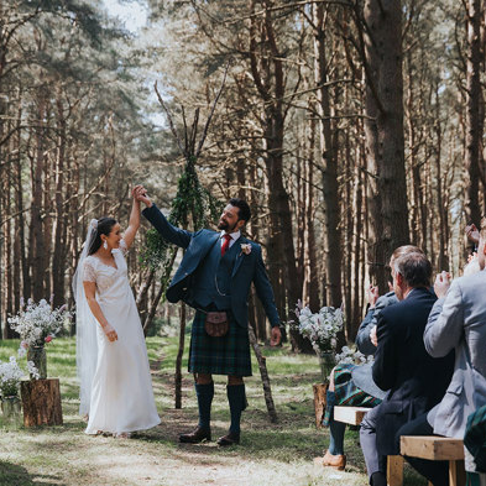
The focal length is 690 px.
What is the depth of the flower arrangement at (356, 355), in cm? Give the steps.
Edge pixels: (336, 354), (373, 357)
True size: about 38.6 cm
Size in the image = sqrt((373 - 336)^2 + (357 - 354)^2) = 37 px
Depth = focal length * true size / size in the image = 690 * 38.6 / 37 = 719.8 cm
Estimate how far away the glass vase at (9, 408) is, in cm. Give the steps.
Edge pixels: (10, 396), (10, 424)
True size: about 30.5 cm
Size in the image = 424 - 396 = 28 px
Depth = focal length * true size / size in the image = 690 * 30.5 / 28 = 751.6 cm
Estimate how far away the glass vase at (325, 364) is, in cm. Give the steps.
Edge pixels: (324, 351), (325, 382)
True size: about 34.8 cm
Size in the image = sqrt((325 - 324)^2 + (382 - 351)^2) = 31 px
Depth = focal length * true size / size in the image = 690 * 34.8 / 31 = 774.6 cm
